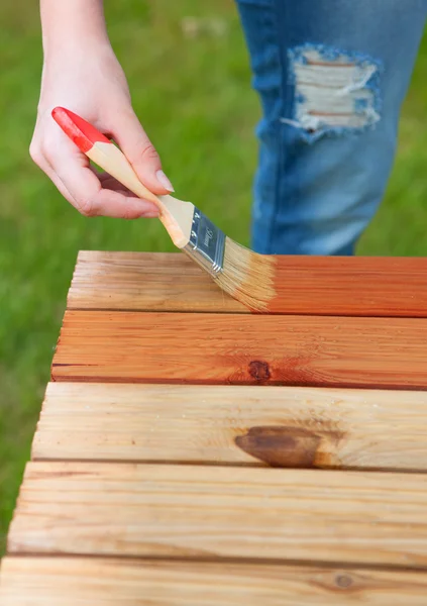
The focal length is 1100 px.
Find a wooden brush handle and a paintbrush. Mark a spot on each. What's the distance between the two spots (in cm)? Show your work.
Wooden brush handle: at (126, 174), depth ≈ 74.4 cm
Paintbrush: at (183, 222), depth ≈ 74.7 cm
Gap across the image ≈ 5.0 cm
Depth gap = 74.7 - 74.4 = 0.3 cm
Straight-line distance = √(gap across the image² + depth gap²) = √(5.0² + 0.3²) = 5.0 cm
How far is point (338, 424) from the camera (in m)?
0.671
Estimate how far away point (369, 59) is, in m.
0.916
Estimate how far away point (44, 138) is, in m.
0.753
